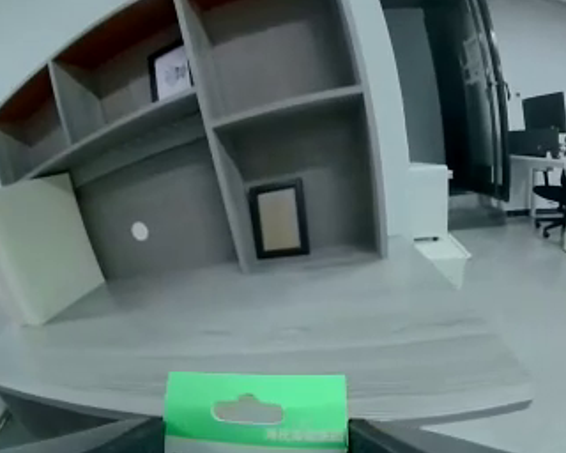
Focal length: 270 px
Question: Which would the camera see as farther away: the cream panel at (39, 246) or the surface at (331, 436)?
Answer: Looks like the cream panel at (39, 246).

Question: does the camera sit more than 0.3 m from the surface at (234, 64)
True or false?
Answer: true

